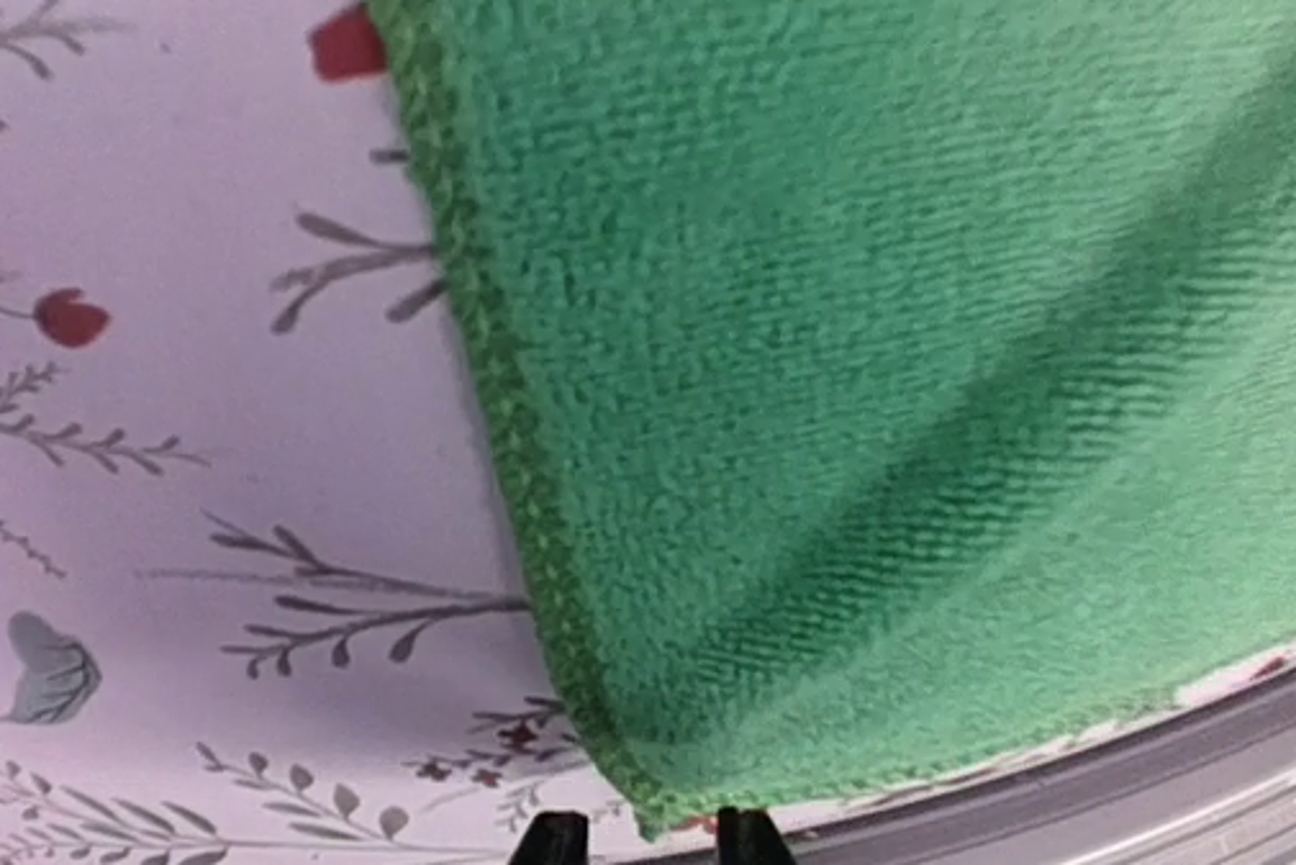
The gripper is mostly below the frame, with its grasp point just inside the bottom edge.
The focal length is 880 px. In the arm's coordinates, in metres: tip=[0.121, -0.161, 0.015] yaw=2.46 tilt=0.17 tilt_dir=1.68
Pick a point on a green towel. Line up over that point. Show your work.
Green towel: at (950, 188)
Spot straight below the gripper: (643, 780)
Gap right in the picture ≈ 0.026 m
Gap up in the picture ≈ 0.073 m
Picture right, in the arm's axes = (cos(yaw), sin(yaw)) = (cos(2.46), sin(2.46)) = (-0.777, 0.630)
Picture up, in the arm's axes = (-sin(yaw), cos(yaw)) = (-0.630, -0.777)
Move = gap right × picture right + gap up × picture up = 0.026 × (-0.777, 0.630) + 0.073 × (-0.630, -0.777) = (-0.066, -0.040) m
Goal = tip + move = (0.121, -0.161) + (-0.066, -0.040) = (0.055, -0.201) m
Distance to move = √((-0.066)² + (-0.040)²) = 0.077 m
Lined up before moving (within 0.02 m)? 0.077 ≥ 0.02, so no
